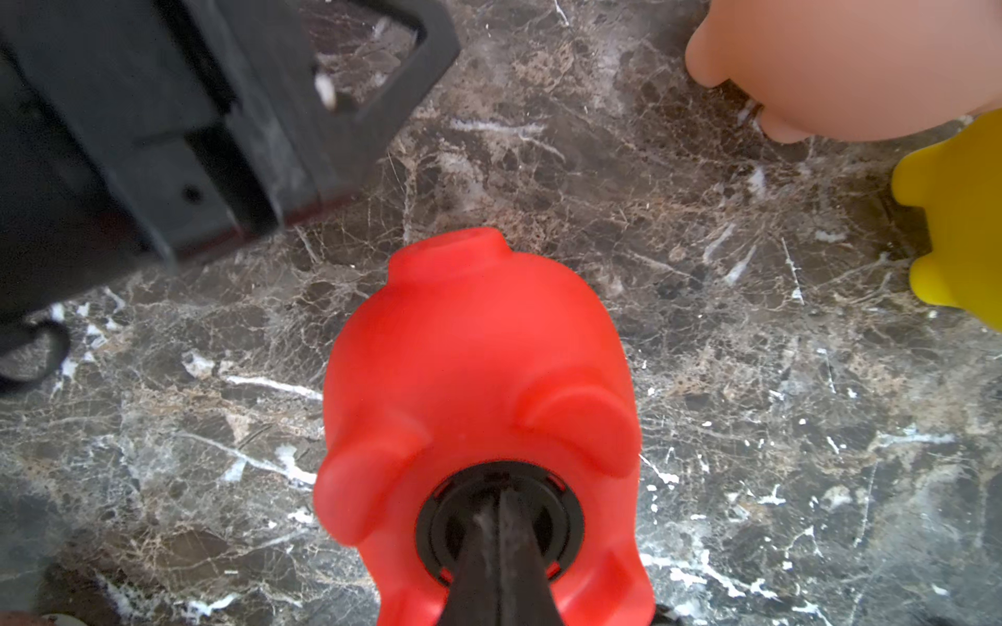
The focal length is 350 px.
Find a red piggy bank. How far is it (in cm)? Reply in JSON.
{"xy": [477, 368], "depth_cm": 8.1}
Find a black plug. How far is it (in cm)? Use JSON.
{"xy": [564, 521], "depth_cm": 8.7}
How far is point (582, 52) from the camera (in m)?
0.18
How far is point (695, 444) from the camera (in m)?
0.19
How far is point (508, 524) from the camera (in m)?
0.08
